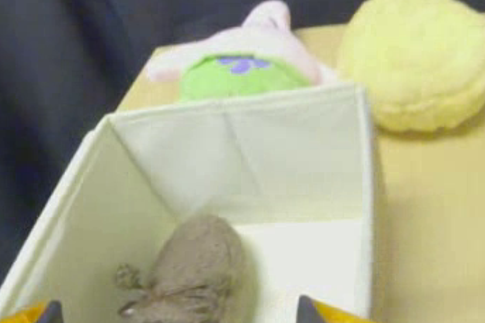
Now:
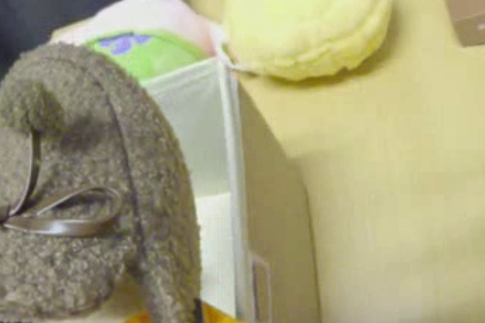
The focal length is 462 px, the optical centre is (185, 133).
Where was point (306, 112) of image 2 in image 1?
[402, 162]
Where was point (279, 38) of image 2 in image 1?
[392, 86]
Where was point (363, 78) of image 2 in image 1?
[456, 139]
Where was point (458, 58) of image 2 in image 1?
out of view
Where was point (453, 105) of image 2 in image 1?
out of view
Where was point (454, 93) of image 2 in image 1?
out of view
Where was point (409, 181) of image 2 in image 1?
out of view
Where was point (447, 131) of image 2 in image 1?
out of view
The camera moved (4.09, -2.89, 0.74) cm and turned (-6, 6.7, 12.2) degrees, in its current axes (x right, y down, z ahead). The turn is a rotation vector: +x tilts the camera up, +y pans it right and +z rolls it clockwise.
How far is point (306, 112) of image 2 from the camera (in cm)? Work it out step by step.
Same point in image 1: (402, 162)
Lens distortion: too large to triangulate
Depth ≈ 41.5 cm
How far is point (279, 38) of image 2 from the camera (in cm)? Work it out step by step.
Same point in image 1: (392, 86)
Lens distortion: too large to triangulate
Depth ≈ 37.8 cm
